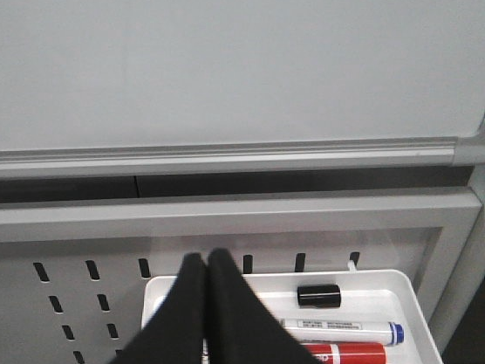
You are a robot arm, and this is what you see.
The z-distance from the camera to the blue cap at (399, 333) is 30 centimeters.
The loose black cap at (318, 296) measures 2 centimeters across.
Tip to tip, the loose black cap at (318, 296) measures about 3 centimeters.
The estimated distance from the loose black cap at (318, 296) to the red marker at (346, 353) is 5 centimeters.
